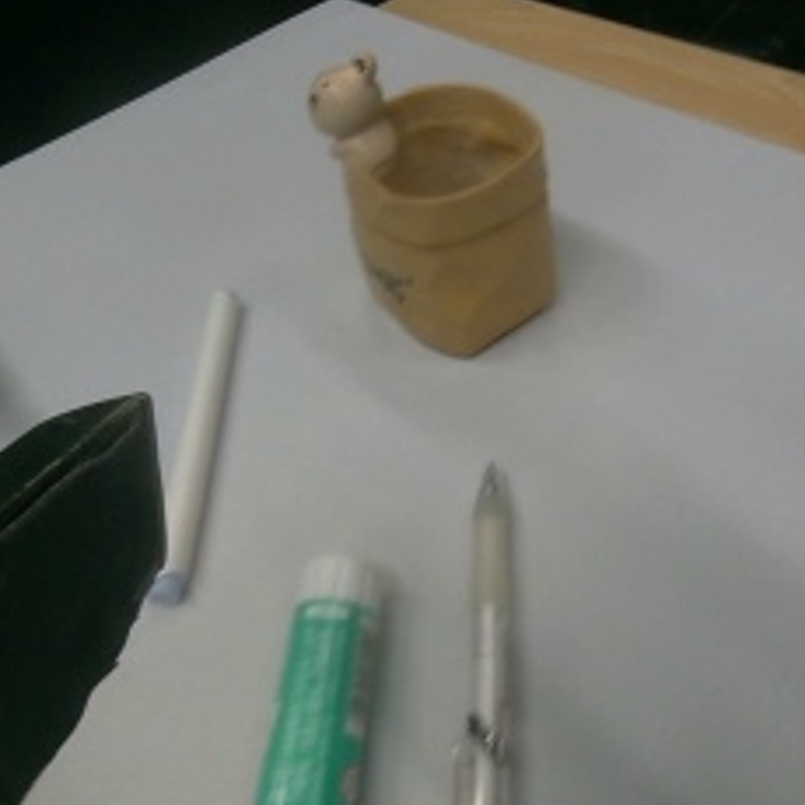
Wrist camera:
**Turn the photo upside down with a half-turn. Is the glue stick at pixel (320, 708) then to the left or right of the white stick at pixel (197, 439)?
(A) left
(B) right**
(A)

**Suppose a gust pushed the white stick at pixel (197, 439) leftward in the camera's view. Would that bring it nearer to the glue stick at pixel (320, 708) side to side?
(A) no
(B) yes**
(A)

